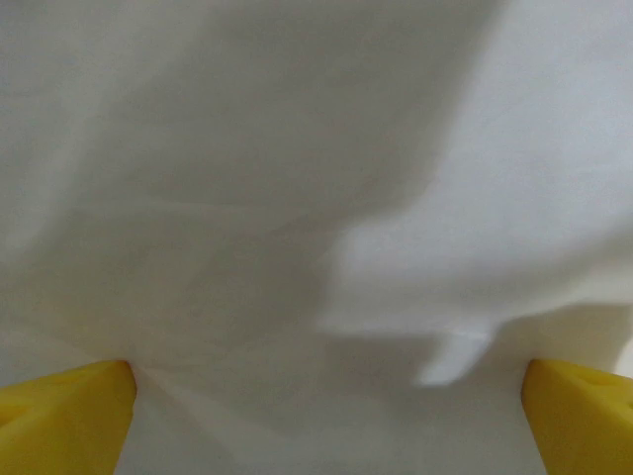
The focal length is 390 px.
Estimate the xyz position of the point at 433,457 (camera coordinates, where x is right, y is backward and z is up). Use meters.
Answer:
(0.029, -0.099, -0.057)

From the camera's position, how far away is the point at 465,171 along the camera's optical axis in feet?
0.28

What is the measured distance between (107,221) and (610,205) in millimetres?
108

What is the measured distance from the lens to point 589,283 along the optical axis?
0.283ft

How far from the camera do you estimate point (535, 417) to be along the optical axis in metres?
0.09

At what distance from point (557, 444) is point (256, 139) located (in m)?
0.09

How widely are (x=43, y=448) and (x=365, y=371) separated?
0.215 feet

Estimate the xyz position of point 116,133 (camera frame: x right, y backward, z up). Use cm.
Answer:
(-4.5, -8.4, 2.3)

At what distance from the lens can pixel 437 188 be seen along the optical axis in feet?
0.28

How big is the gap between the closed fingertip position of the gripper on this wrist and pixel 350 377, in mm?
7

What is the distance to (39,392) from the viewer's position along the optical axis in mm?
74

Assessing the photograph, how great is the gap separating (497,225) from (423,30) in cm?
4.3

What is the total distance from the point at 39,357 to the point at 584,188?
0.424 feet

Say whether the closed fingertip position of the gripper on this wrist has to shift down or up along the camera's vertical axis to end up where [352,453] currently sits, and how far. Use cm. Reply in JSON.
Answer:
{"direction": "down", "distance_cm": 2.0}

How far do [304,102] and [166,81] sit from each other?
3.0 centimetres

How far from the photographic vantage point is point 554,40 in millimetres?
75

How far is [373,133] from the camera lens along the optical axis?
3.25 inches

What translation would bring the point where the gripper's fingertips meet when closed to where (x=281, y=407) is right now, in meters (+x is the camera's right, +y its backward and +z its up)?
(-0.011, -0.004, -0.007)

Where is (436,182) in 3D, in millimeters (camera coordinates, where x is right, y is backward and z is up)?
(25, -85, 12)

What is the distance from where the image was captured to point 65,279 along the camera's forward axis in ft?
0.29

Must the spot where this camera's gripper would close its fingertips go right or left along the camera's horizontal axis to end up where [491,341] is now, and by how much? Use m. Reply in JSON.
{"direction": "right", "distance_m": 0.039}

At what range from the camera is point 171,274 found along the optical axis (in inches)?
3.46
